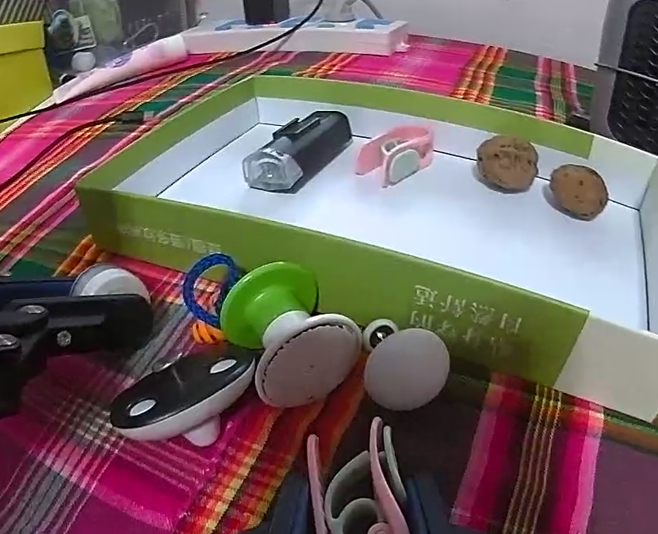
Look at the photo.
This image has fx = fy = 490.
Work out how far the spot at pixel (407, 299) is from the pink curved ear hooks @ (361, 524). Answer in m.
Around 0.067 m, point to point.
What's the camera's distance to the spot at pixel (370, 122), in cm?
Maybe 27.3 cm.
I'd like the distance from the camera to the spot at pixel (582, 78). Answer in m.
I'd say 0.431 m.
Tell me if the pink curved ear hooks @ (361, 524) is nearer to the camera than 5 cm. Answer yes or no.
No.
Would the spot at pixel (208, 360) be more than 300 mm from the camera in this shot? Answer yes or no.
No.
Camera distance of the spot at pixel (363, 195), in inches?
Around 9.1 in.
